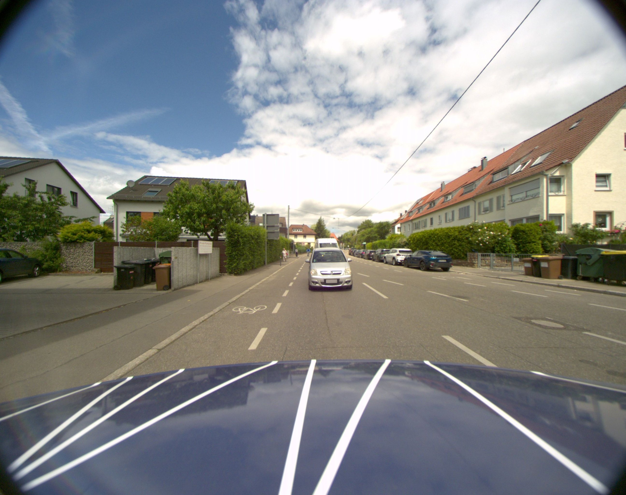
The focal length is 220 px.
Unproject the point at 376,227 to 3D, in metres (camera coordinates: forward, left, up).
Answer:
(55.27, -15.71, 5.62)

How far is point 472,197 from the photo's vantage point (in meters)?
26.9

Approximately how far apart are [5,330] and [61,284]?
26.0 ft

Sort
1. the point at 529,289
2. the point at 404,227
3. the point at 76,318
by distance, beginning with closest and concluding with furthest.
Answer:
the point at 76,318 → the point at 529,289 → the point at 404,227

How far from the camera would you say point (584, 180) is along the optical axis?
16241 millimetres

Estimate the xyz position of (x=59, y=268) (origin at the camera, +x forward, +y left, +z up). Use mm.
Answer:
(12761, 14767, -1071)

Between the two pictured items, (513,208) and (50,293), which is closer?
(50,293)

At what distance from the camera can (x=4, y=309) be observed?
20.0 feet

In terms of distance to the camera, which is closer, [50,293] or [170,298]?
[170,298]

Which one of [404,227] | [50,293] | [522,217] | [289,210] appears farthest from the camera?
[404,227]

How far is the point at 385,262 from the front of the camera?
2325cm

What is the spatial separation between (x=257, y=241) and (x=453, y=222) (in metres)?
29.0

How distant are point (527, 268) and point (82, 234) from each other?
82.5 ft

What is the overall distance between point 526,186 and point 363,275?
677 inches

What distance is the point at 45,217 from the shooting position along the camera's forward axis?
17.4 metres

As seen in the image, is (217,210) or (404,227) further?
(404,227)

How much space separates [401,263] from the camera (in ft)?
64.7

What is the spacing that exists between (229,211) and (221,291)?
5655mm

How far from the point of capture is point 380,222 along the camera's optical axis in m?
50.5

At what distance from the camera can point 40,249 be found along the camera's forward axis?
1286 cm

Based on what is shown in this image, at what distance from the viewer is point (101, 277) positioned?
483 inches

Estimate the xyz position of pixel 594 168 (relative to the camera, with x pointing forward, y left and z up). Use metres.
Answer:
(16.18, -20.64, 6.02)

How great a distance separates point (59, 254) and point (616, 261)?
26.5m
